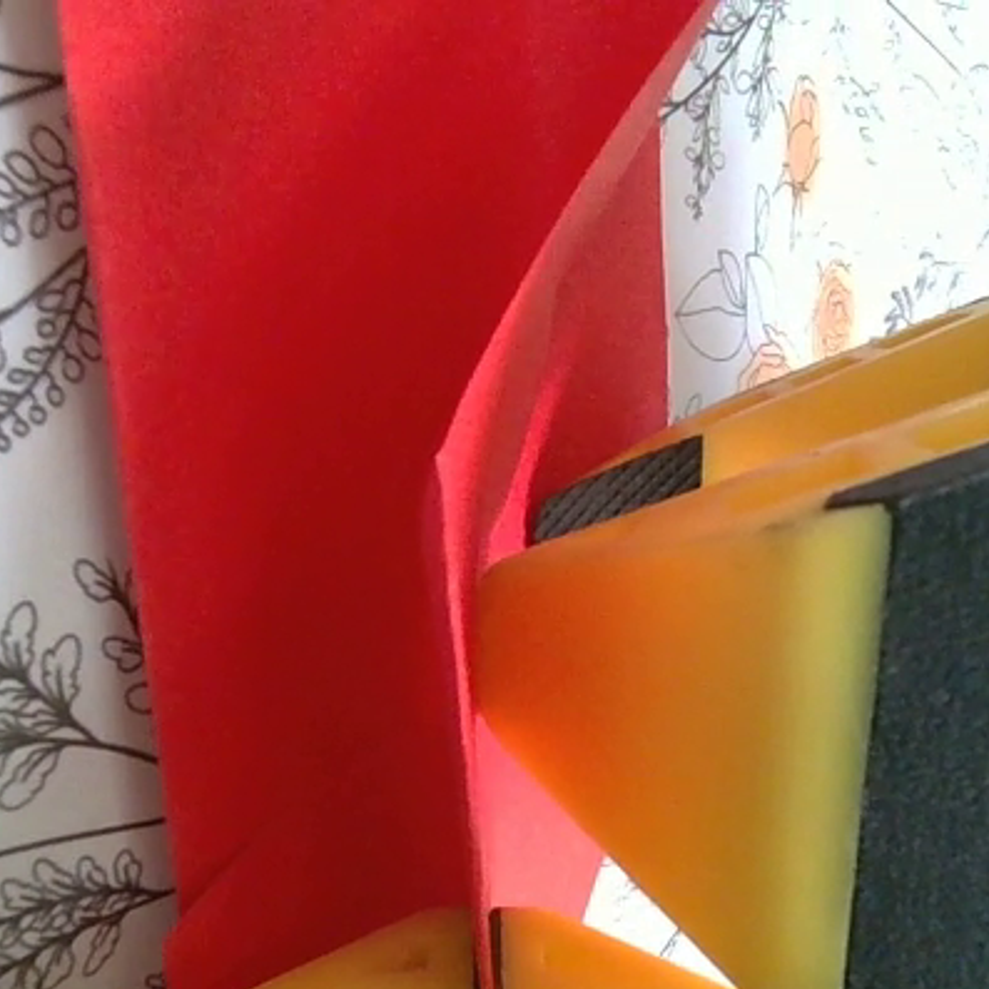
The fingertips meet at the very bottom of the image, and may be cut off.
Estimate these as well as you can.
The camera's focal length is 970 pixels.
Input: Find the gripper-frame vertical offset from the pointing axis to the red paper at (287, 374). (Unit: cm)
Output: up 5.4
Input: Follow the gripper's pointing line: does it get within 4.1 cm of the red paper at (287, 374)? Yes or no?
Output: no
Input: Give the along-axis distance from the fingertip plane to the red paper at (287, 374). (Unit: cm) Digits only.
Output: 1.0
